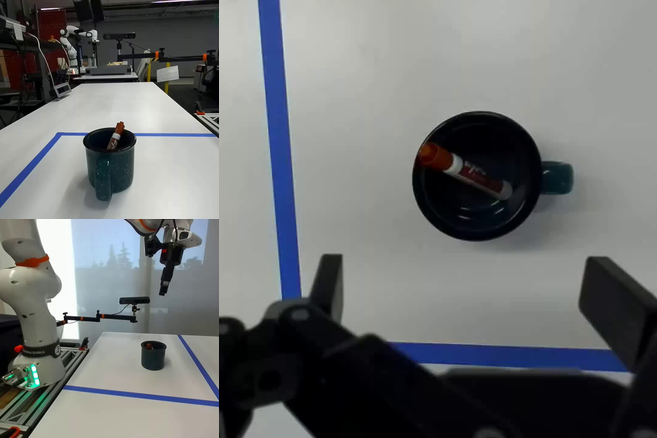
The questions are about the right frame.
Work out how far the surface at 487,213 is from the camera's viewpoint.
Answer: about 0.414m
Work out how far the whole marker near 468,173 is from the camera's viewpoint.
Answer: about 0.372m
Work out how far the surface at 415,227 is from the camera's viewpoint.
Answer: about 0.464m
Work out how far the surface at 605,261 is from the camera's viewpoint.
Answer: about 0.155m
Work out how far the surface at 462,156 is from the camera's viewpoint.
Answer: about 0.435m
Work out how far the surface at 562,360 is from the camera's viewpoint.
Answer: about 0.483m
